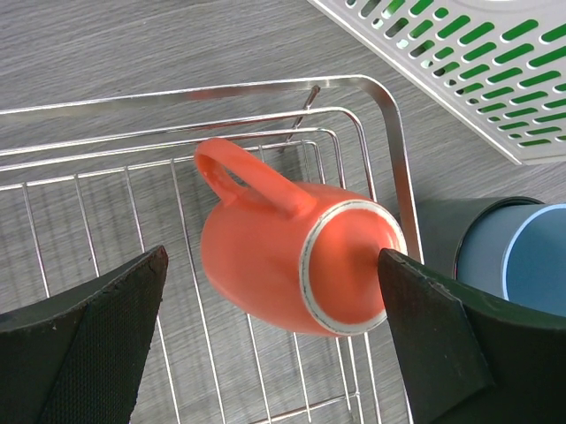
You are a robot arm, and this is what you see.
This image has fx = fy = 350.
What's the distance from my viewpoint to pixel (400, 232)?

around 15.2 centimeters

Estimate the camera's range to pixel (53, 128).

around 23.3 centimeters

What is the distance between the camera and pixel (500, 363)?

around 7.0 centimeters

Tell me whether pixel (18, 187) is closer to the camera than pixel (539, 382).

no

